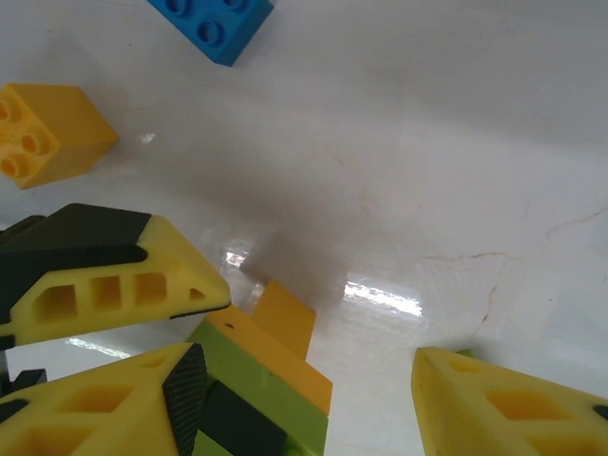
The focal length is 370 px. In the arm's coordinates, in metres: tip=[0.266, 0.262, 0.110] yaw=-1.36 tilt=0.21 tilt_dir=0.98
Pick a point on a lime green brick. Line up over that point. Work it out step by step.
Lime green brick: pixel (254, 389)
Going straight down, the gripper lands at: (336, 236)
Gap right in the picture ~ -0.020 m
Gap up in the picture ~ -0.024 m
Picture right, in the arm's axes = (cos(yaw), sin(yaw)) = (cos(-1.36), sin(-1.36)) = (0.209, -0.978)
Picture up, in the arm's axes = (-sin(yaw), cos(yaw)) = (0.978, 0.209)
Move = gap right * picture right + gap up * picture up = -0.020 * (0.209, -0.978) + (-0.024) * (0.978, 0.209) = (-0.028, 0.015) m
Goal = tip + move = (0.266, 0.262) + (-0.028, 0.015) = (0.238, 0.277) m
Length of the move = sqrt((-0.028)**2 + 0.015**2) = 0.032 m
Lined up before the move (within 0.02 m)? 0.032 >= 0.02, so no
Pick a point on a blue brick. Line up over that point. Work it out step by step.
Blue brick: pixel (220, 28)
Going straight down, the gripper lands at: (336, 236)
Gap right in the picture ~ -0.046 m
Gap up in the picture ~ 0.091 m
Picture right, in the arm's axes = (cos(yaw), sin(yaw)) = (cos(-1.36), sin(-1.36)) = (0.209, -0.978)
Picture up, in the arm's axes = (-sin(yaw), cos(yaw)) = (0.978, 0.209)
Move = gap right * picture right + gap up * picture up = -0.046 * (0.209, -0.978) + 0.091 * (0.978, 0.209) = (0.079, 0.064) m
Goal = tip + move = (0.266, 0.262) + (0.079, 0.064) = (0.345, 0.326) m
Length of the move = sqrt(0.079**2 + 0.064**2) = 0.102 m
Lined up before the move (within 0.02 m)? 0.102 >= 0.02, so no
